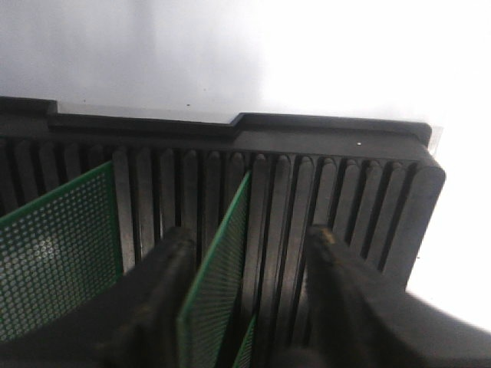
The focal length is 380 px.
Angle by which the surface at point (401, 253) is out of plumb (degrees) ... 85°
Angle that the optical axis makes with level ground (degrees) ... 67°
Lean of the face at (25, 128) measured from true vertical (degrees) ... 10°
